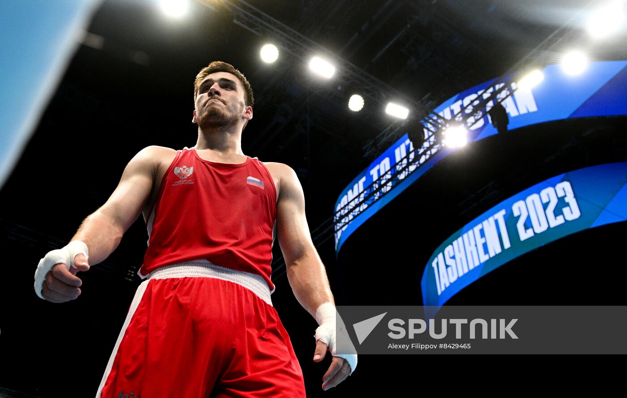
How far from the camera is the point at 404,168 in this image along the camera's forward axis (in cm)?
738

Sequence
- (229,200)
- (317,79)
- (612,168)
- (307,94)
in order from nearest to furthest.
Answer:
1. (229,200)
2. (612,168)
3. (317,79)
4. (307,94)

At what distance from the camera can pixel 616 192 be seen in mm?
5676

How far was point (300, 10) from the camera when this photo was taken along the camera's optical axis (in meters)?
8.09

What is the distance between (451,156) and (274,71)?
10.4ft

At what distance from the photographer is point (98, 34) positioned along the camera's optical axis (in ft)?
25.3

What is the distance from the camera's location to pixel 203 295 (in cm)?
156

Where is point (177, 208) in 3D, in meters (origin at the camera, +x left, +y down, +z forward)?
(0.46, 0.03, 1.80)

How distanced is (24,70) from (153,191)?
1692mm

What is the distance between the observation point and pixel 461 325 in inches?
294

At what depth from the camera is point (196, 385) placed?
4.55 ft

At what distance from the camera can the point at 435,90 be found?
8648 millimetres

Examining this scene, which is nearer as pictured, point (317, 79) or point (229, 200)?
point (229, 200)

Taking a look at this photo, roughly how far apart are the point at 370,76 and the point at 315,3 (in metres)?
1.64

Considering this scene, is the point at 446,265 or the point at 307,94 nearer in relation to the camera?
the point at 446,265

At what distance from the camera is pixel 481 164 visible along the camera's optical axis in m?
7.33

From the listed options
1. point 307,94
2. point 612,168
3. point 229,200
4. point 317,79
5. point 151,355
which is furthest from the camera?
point 307,94

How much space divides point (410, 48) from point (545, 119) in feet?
9.46

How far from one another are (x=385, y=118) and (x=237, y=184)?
6785mm

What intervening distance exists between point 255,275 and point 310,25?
280 inches

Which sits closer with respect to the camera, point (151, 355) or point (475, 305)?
point (151, 355)

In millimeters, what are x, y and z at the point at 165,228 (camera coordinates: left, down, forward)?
(494, 98, 1774)

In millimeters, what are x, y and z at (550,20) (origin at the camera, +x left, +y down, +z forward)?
(-3153, -2370, 7086)
